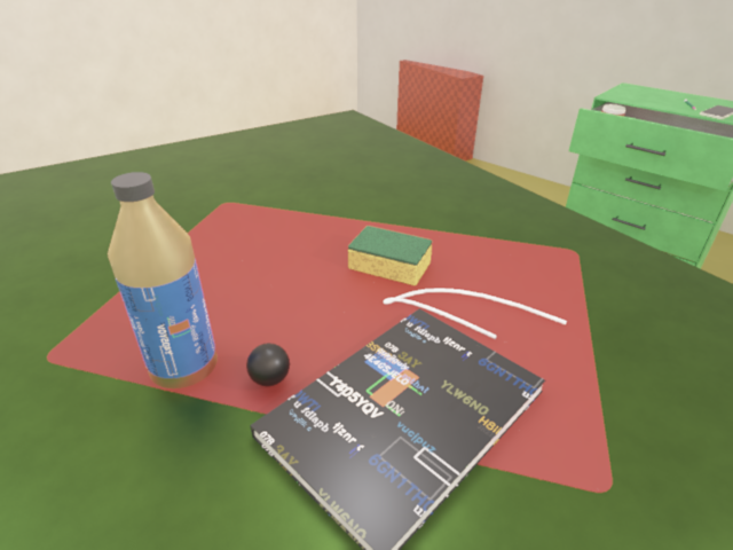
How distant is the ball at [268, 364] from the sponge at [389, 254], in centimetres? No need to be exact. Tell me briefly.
Estimated: 23 centimetres.
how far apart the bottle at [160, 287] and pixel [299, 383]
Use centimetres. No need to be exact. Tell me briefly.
17 centimetres
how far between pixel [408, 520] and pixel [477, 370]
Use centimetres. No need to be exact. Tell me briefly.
Close to 17 centimetres.
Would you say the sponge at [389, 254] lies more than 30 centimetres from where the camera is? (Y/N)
Y
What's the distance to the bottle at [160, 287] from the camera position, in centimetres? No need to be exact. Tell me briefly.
42 centimetres or so.
